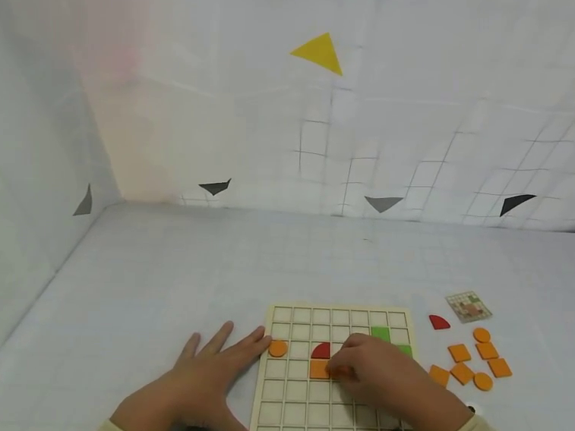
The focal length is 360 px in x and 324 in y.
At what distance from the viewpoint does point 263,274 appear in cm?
59.8

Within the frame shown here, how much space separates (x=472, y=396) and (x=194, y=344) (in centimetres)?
38.0

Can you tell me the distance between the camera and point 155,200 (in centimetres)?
73.5

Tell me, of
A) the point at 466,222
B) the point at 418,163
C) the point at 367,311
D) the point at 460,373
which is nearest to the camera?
the point at 460,373

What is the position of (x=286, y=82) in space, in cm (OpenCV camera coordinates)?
(0.0, -20.7, 51.6)

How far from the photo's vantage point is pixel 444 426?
1.048 feet

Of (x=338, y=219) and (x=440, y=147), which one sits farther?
(x=338, y=219)

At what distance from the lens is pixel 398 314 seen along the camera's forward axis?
0.541 meters

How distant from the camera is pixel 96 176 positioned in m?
0.663

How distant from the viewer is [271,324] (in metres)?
0.527

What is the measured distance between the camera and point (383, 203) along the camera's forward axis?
0.690 m

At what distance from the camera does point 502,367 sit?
1.557ft

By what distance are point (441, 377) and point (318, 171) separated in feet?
1.330

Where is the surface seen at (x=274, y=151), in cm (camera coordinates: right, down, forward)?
(-2.1, -11.9, 62.1)

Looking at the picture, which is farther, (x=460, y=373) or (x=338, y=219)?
(x=338, y=219)

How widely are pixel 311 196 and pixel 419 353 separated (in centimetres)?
35.3

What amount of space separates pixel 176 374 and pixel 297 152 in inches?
15.72

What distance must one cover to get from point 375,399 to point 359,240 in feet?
1.142

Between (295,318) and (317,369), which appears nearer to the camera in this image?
(317,369)

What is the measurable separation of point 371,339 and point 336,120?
35.8cm

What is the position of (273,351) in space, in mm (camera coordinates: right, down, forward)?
(-18, 206, 494)

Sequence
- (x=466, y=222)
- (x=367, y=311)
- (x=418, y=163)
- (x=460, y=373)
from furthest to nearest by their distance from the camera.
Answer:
(x=466, y=222) → (x=418, y=163) → (x=367, y=311) → (x=460, y=373)

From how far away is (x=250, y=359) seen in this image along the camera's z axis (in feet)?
1.572
